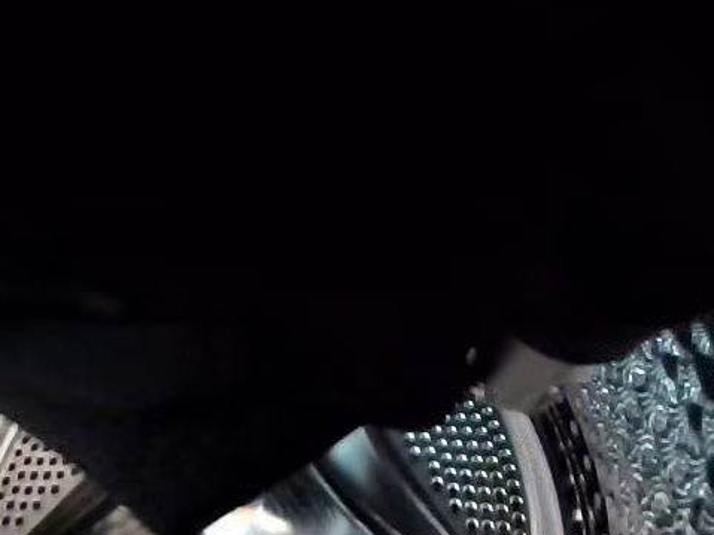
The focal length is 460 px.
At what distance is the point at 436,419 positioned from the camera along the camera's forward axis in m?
0.069

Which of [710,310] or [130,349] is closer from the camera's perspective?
[710,310]

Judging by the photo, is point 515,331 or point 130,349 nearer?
point 515,331

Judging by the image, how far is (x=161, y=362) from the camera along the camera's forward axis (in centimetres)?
10.4

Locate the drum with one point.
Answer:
(474,477)

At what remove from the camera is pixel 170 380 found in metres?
0.107

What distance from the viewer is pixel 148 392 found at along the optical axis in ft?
0.353

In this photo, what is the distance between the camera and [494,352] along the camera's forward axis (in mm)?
60

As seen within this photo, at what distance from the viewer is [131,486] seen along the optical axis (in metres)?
0.122

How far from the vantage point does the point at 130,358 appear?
103 millimetres

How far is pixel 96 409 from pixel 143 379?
1.5cm

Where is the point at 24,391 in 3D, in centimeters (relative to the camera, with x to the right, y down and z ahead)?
(-7.3, 2.7, 10.4)

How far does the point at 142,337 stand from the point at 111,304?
10 millimetres

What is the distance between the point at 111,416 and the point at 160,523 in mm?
46

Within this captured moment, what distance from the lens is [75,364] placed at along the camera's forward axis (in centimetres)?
10.1

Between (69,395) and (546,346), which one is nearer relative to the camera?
(546,346)

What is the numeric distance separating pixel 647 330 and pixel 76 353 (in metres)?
0.105

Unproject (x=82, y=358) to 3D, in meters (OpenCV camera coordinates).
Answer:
(-0.059, 0.020, 0.101)
